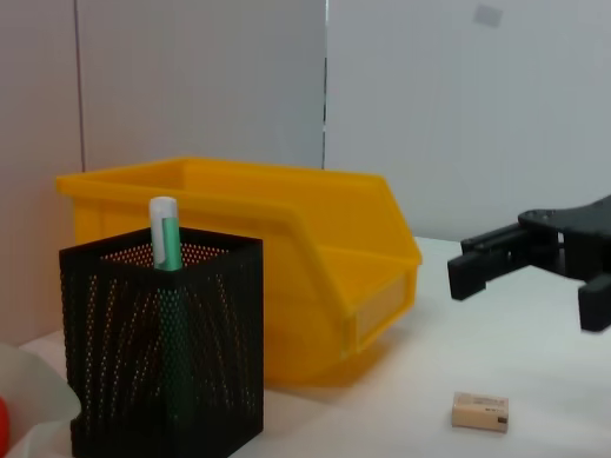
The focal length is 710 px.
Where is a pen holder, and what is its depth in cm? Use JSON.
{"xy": [166, 372], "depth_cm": 33.3}
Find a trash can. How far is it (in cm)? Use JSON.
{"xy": [319, 266], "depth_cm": 42.2}
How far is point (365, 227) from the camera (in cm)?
54.7
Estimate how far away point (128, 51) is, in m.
0.577
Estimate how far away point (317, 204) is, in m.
0.558
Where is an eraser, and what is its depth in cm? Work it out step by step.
Position in the image: (482, 412)
Opposite edges: (452, 408), (508, 416)
Span in the image = √((508 - 452)² + (416 - 408)²) = 57 px
True span ≈ 3.2 cm
Depth = focal length × true span / span in the image = 710 × 3.2 / 57 = 39.9 cm
